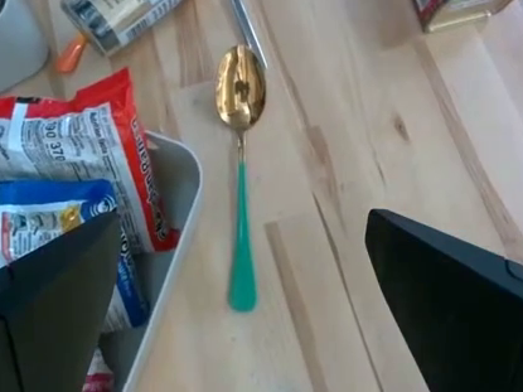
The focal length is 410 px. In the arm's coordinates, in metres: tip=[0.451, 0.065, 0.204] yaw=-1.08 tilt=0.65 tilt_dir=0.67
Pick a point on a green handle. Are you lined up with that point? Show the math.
Green handle: pixel (242, 242)
Spot straight below the gripper: (267, 264)
Offset right in the image ≈ -0.018 m
Offset up in the image ≈ 0.017 m
Image right, in the arm's axes = (cos(yaw), sin(yaw)) = (cos(-1.08), sin(-1.08)) = (0.471, -0.882)
Image up, in the arm's axes = (-sin(yaw), cos(yaw)) = (0.882, 0.471)
Move = offset right * image right + offset up * image up = -0.018 * (0.471, -0.882) + 0.017 * (0.882, 0.471) = (0.007, 0.024) m
New position = tip + move = (0.451, 0.065) + (0.007, 0.024) = (0.458, 0.089) m
Distance to move = sqrt(0.007^2 + 0.024^2) = 0.025 m
Lined up (within 0.02 m)? 0.025 >= 0.02, so no
